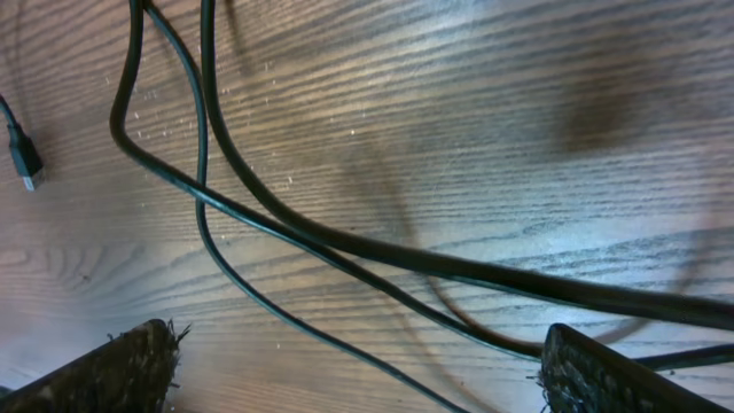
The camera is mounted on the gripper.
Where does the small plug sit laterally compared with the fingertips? 0.226 m to the left
